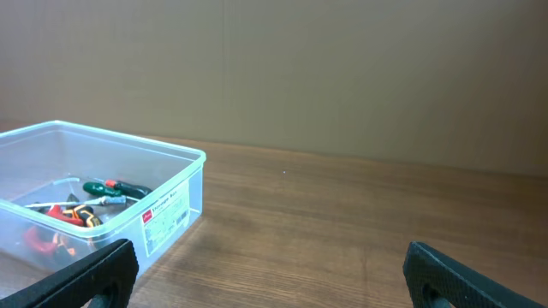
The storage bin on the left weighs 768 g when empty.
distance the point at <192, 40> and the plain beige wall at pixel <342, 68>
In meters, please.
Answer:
0.315
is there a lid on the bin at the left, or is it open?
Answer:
open, no lid
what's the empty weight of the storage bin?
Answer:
768 g
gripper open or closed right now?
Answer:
The gripper is open, with its fingers wide apart.
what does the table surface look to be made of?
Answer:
wood or wood-look laminate
